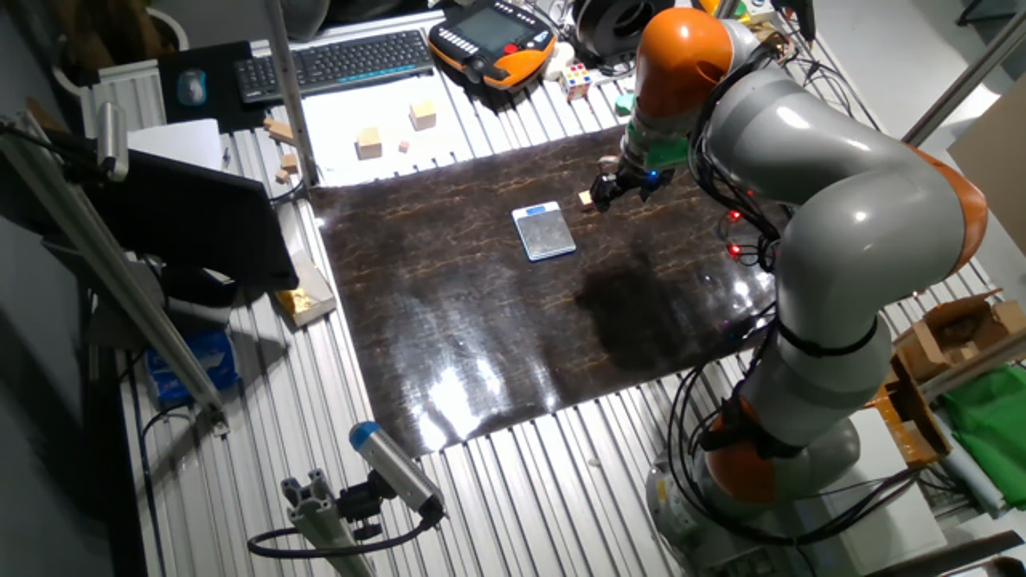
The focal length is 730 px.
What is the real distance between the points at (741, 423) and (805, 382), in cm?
11.9
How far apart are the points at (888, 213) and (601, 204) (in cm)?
63.7
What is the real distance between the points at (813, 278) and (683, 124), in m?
0.414
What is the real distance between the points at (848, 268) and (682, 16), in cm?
43.5
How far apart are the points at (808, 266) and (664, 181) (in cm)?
59.8
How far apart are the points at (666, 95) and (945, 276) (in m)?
0.432
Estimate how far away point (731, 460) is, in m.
0.958
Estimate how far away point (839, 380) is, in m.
0.833
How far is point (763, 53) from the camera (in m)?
0.981
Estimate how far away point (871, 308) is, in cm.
73.9
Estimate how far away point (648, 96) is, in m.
1.036
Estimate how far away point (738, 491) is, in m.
0.971
